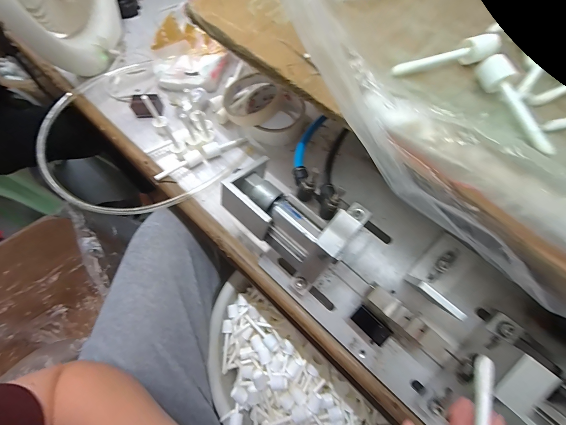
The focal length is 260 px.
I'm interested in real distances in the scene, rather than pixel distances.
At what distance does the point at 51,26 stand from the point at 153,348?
457 mm

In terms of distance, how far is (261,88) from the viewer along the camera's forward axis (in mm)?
376

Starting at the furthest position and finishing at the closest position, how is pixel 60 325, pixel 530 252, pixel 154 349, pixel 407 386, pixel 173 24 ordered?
pixel 60 325 > pixel 173 24 > pixel 154 349 > pixel 407 386 > pixel 530 252

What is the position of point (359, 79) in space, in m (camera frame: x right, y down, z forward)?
(0.046, -0.079, 0.156)

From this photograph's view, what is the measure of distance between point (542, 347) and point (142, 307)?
1.432 ft

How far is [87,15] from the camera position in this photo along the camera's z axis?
40.4cm

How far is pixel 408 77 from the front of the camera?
21.0cm

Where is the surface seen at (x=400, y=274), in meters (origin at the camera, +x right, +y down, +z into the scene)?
(0.117, 0.061, 0.259)

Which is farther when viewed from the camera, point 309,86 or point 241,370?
point 241,370

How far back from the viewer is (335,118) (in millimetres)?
212

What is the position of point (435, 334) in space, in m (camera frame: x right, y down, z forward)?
(0.127, 0.102, 0.218)

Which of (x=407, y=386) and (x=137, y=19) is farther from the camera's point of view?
(x=137, y=19)

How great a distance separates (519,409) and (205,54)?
53.1 centimetres

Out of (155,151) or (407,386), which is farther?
(155,151)

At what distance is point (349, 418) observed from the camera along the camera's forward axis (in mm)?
402

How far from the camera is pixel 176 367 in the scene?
35.7 cm

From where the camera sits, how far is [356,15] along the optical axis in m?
0.230

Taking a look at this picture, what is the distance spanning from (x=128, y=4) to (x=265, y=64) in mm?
431

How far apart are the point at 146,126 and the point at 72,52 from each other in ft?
0.510

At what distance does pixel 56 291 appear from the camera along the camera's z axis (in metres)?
0.769

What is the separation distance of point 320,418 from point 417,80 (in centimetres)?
46.3

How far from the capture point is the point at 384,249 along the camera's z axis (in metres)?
0.266

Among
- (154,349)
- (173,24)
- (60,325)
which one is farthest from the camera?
(60,325)
